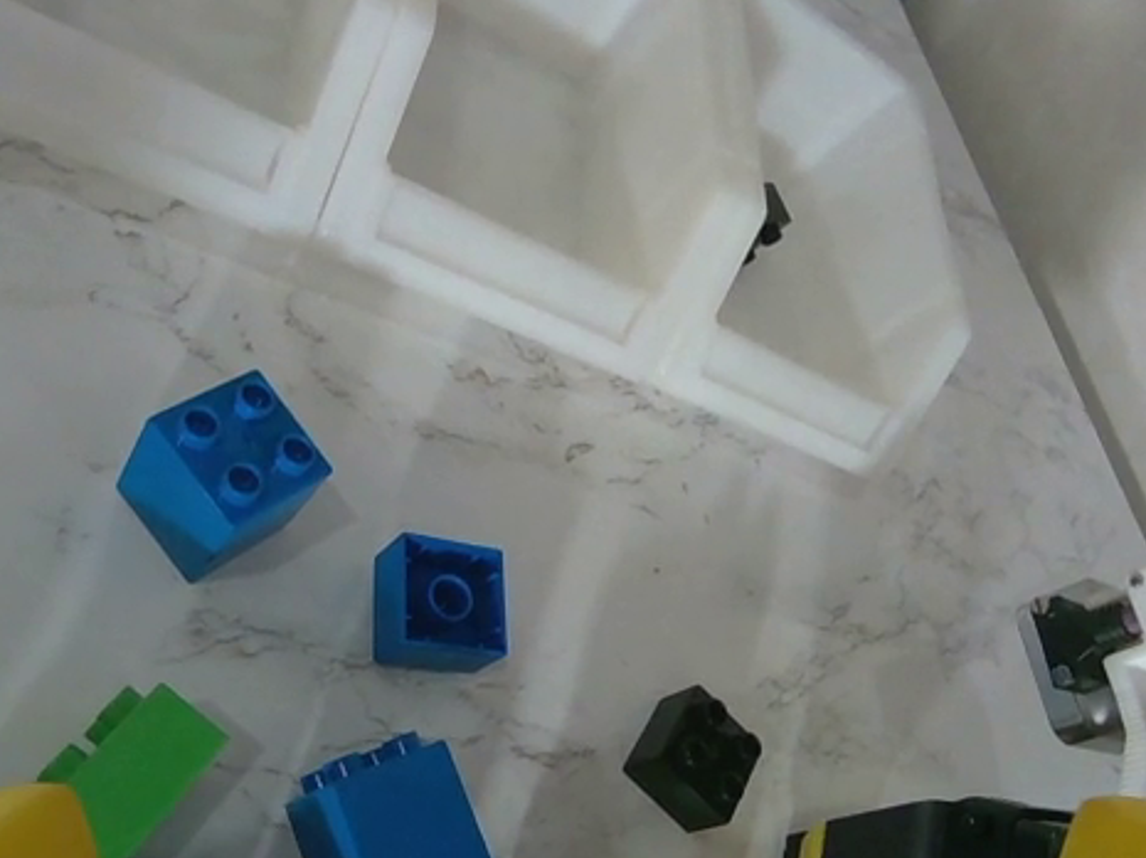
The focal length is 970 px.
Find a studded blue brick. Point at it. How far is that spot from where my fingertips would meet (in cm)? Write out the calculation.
Where the fingertips would meet: pixel (575, 841), depth ~ 9.5 cm
Studded blue brick: pixel (439, 617), depth ~ 25.9 cm
Ahead = object depth - fingertip depth = 25.9 - 9.5 = 16.4 cm
Right of the fingertips ~ -3.5 cm
Down from the fingertips ~ -0.9 cm
Straight-line distance = sqrt(ahead**2 + right**2 + down**2) = sqrt(16.4**2 + (-3.5)**2 + (-0.9)**2) = 16.8 cm
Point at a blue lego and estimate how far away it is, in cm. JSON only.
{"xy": [220, 469], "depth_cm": 22.1}
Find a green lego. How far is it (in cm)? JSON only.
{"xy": [156, 743], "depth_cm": 19.9}
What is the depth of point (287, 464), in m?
0.228
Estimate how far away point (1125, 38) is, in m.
0.620
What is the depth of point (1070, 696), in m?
0.251
